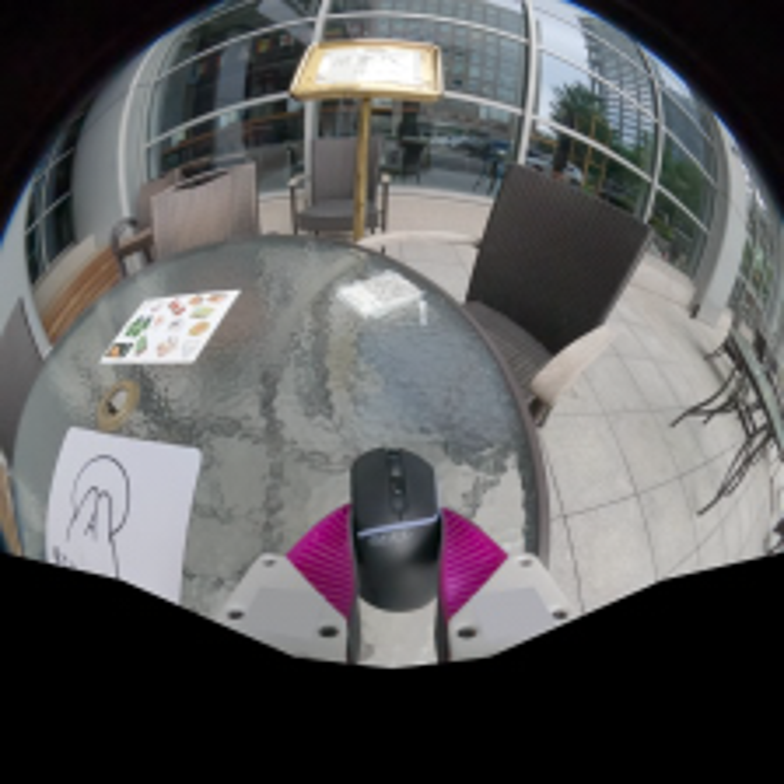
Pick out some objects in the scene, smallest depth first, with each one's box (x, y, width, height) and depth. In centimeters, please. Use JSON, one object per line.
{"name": "white sticker sheet", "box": [102, 290, 140, 74], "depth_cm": 33.7}
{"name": "dark wicker chair", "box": [466, 164, 185, 260], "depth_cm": 75.2}
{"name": "dark wicker chair", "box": [150, 164, 109, 98], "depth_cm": 92.9}
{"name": "dark wicker chair", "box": [290, 136, 98, 98], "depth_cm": 174.0}

